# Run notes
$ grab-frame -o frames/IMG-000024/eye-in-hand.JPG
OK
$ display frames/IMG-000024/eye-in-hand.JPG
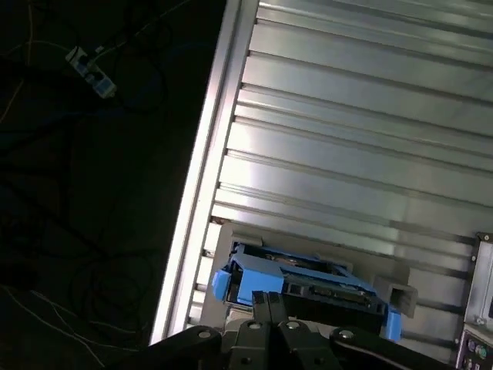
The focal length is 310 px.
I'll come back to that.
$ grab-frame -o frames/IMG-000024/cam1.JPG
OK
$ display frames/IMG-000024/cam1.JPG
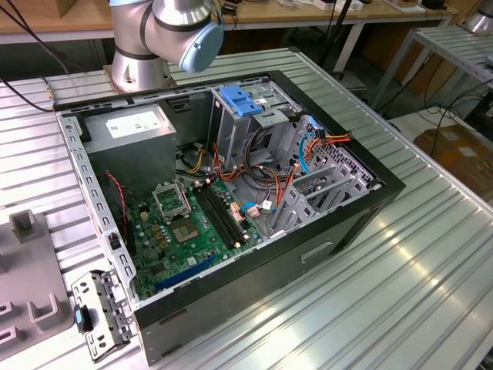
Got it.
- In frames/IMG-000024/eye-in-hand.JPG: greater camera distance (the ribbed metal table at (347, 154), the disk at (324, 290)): The ribbed metal table
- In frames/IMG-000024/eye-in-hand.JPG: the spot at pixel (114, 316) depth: 1191 millimeters
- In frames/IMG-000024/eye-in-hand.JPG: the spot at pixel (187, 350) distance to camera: 96 millimeters
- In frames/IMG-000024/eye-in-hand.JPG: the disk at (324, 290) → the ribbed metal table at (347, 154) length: 199 millimeters
